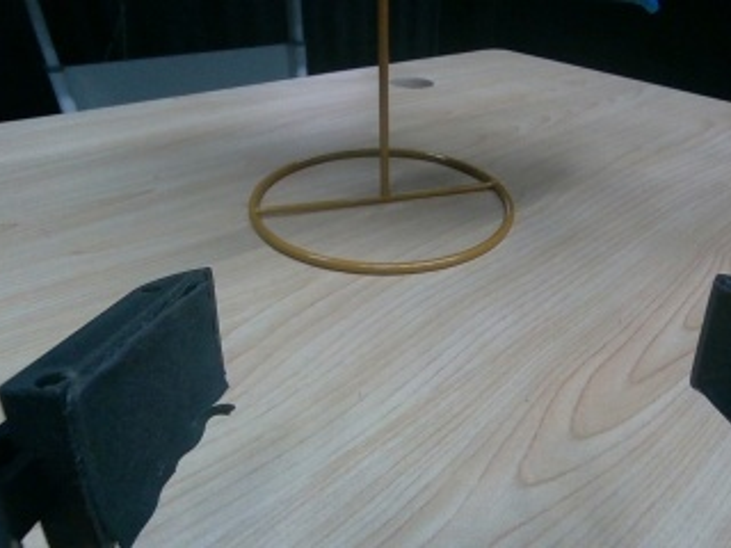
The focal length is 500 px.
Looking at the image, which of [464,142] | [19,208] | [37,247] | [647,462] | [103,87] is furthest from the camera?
[103,87]

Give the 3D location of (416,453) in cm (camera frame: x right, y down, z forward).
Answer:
(1.7, 5.9, 16.1)

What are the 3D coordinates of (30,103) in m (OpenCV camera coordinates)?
(-0.983, -0.504, 1.555)

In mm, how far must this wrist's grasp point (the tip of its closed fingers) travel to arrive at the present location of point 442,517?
70

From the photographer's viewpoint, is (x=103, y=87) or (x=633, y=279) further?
(x=103, y=87)

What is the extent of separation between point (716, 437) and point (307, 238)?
20.5cm

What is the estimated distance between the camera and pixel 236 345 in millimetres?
206

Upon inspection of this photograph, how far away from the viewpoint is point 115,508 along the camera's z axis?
0.066m

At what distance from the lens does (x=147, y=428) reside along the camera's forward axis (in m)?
0.072

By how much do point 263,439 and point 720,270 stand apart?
24.0 cm

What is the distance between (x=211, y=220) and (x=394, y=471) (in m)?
0.193

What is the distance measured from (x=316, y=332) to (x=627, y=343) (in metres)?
0.131

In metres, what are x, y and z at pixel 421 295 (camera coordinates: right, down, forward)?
(0.027, 0.010, 0.230)

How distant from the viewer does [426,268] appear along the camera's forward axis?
247 mm

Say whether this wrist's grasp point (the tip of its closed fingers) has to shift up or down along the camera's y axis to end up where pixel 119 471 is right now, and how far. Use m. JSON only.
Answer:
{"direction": "down", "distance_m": 0.018}

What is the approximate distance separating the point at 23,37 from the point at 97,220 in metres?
1.536

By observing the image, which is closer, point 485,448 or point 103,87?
point 485,448

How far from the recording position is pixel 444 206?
1.000ft

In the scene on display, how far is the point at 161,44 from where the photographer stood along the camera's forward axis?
1.823 metres

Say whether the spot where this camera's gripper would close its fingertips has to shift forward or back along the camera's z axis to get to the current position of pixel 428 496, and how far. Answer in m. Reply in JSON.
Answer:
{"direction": "forward", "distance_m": 0.036}

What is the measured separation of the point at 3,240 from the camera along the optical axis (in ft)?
0.913

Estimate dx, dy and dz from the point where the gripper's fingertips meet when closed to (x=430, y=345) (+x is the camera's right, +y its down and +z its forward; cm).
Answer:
(0.7, 2.2, 9.1)

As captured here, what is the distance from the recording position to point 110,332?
0.071m

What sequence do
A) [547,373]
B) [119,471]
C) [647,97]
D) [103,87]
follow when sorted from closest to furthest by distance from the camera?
[119,471] < [547,373] < [647,97] < [103,87]

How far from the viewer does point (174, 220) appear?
29.5 centimetres

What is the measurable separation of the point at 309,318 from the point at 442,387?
0.067m

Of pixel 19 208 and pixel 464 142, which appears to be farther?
pixel 464 142
